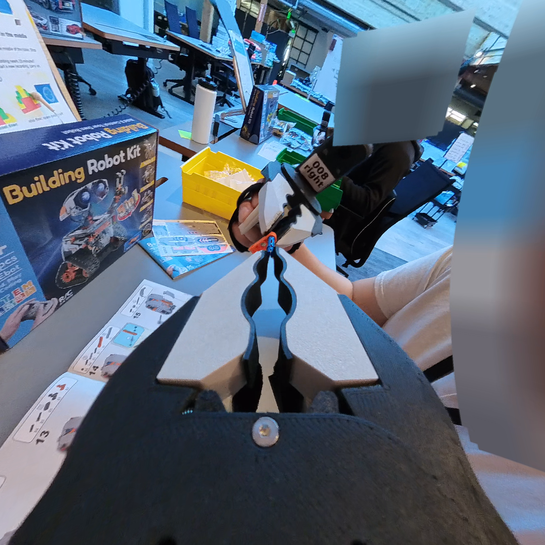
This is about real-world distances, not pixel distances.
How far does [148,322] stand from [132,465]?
387mm

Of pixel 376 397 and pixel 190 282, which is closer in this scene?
pixel 376 397

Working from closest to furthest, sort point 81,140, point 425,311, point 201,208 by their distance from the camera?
point 81,140 < point 425,311 < point 201,208

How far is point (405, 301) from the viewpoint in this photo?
15.59 inches

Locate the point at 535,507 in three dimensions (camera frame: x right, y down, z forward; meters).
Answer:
(0.236, 0.211, 0.205)

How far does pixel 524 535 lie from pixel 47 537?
0.368m

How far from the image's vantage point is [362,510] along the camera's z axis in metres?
0.040

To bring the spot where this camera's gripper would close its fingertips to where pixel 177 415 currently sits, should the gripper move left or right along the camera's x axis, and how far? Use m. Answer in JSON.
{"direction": "left", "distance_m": 0.023}

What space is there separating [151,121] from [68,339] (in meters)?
3.356

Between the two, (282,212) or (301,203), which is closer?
(282,212)

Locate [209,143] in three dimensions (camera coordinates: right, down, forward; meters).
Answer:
(-0.269, -0.555, 0.984)

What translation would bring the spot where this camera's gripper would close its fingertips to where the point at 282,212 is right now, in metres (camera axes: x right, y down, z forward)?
(0.009, -0.033, 0.029)

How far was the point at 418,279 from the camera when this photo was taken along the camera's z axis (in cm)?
38.0

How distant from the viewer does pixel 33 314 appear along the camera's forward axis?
0.308 meters

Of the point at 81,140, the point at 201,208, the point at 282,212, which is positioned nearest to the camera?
the point at 282,212

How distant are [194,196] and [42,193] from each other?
411mm

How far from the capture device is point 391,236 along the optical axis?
2.955 m

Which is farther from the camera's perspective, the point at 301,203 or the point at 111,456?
the point at 301,203

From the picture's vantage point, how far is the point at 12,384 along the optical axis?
0.278 metres

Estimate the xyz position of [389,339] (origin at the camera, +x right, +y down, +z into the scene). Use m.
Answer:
(0.039, 0.022, 0.076)

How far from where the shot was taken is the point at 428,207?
4101 mm

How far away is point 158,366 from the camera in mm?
68

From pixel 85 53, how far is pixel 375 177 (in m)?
5.072

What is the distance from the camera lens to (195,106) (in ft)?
2.861

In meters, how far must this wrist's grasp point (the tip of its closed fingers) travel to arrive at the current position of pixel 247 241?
0.138

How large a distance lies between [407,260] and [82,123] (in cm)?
293.9

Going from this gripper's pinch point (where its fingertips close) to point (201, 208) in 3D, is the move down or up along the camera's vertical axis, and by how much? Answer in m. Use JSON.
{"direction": "up", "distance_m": 0.171}
